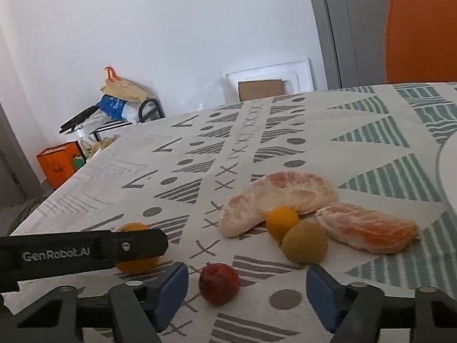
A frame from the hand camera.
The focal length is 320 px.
1. Ignoring horizontal offset, is the small orange fruit at (283, 218) down or up from the red fruit at (219, 281) in the frame?
up
2. Would you say the red fruit at (219, 281) is narrower than 4 centimeters? (yes/no)
yes
